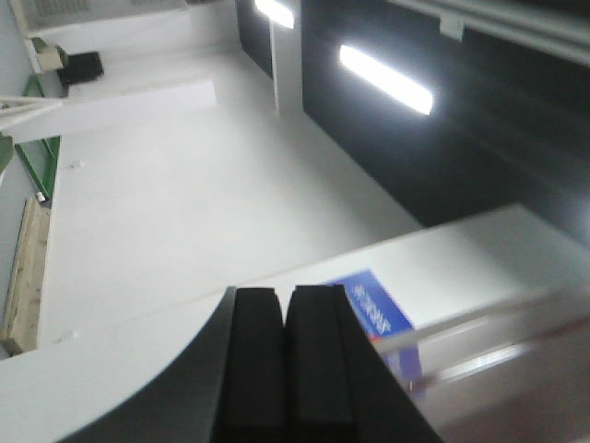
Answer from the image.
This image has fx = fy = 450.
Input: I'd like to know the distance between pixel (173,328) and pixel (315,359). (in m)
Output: 2.205 meters.
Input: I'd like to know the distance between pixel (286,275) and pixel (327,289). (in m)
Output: 2.193 meters.
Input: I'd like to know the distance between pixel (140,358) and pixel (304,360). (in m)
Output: 2.186 meters.
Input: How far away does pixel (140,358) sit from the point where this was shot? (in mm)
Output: 2065 millimeters.
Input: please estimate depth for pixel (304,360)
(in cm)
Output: 8.9 centimeters.
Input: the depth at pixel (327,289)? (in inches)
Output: 4.4 inches.
